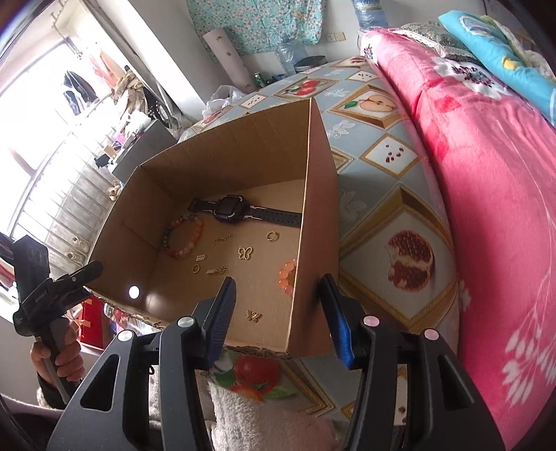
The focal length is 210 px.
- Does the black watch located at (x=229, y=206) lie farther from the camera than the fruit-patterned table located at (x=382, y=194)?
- Yes
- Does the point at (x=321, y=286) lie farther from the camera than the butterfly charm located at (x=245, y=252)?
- No
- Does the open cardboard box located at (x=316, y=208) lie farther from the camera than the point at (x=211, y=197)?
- No
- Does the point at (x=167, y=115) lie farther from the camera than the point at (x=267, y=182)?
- Yes
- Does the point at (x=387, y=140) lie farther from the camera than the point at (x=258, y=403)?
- Yes
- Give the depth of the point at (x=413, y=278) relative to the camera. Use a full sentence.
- From the look of it, the point at (x=413, y=278) is 164 millimetres from the camera.
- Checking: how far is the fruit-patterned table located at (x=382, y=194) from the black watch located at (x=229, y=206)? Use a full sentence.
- The fruit-patterned table located at (x=382, y=194) and the black watch located at (x=229, y=206) are 197 millimetres apart.
